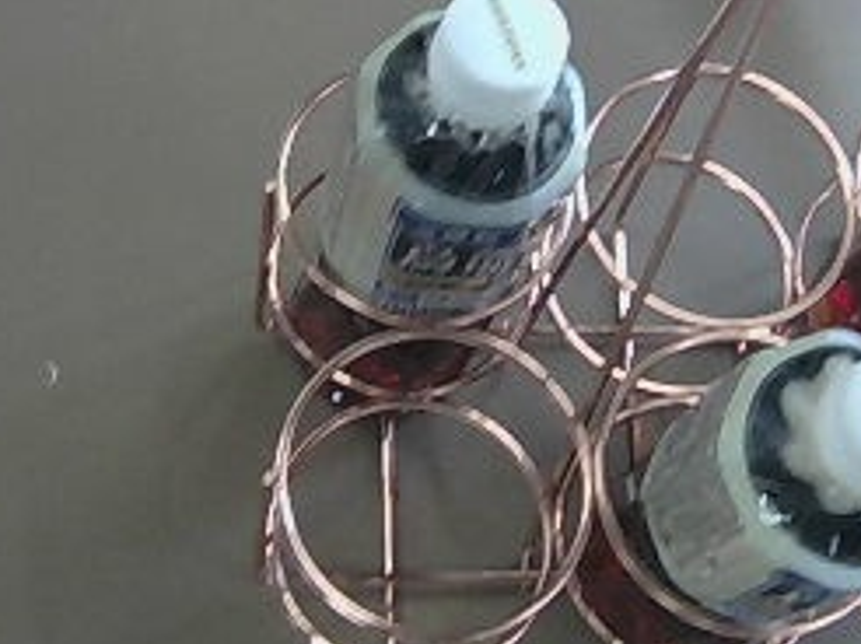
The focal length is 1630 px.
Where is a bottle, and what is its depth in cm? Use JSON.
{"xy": [467, 152], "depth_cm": 39.8}
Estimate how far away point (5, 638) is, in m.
0.508
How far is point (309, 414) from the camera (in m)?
0.553
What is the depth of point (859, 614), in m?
0.555
